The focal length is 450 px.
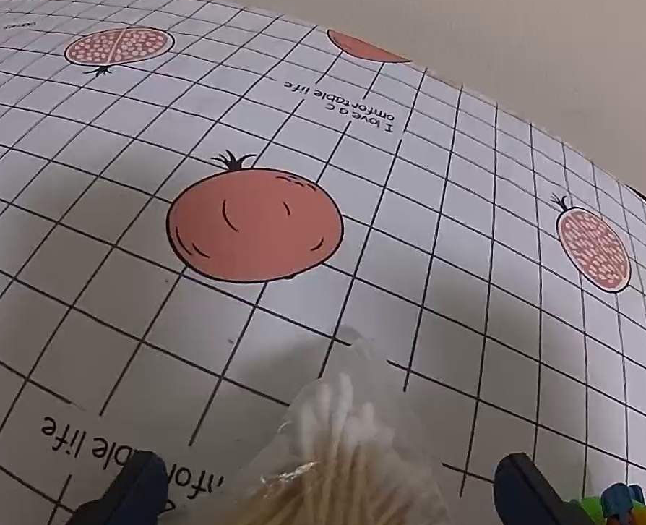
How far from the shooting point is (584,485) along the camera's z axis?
0.139 metres

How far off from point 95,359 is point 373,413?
8.8cm

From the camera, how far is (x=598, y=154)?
36.7 centimetres

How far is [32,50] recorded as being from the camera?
229 mm

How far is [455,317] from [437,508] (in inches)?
3.42

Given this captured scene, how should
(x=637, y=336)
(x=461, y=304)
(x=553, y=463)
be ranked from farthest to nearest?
1. (x=637, y=336)
2. (x=461, y=304)
3. (x=553, y=463)

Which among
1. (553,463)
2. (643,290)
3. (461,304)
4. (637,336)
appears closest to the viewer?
(553,463)

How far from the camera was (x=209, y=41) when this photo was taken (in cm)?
26.4

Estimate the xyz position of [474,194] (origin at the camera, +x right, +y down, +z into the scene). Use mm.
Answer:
(80, -38, 226)

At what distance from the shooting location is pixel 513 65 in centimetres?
34.5

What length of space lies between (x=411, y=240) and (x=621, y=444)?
13.6cm

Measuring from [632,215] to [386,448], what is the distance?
0.296 metres

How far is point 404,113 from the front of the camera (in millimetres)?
258

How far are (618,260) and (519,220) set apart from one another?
0.082 m

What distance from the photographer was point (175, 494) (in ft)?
0.355

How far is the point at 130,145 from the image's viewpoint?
0.188 m

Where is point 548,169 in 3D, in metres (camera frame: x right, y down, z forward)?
(0.153, -0.069, 0.272)

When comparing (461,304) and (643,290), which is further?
(643,290)

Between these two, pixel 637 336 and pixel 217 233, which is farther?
pixel 637 336

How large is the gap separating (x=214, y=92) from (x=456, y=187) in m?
0.139

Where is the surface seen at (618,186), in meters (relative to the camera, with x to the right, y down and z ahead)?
(0.233, -0.070, 0.295)

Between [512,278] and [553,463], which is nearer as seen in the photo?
[553,463]

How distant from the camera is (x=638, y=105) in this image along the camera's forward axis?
31.6 cm
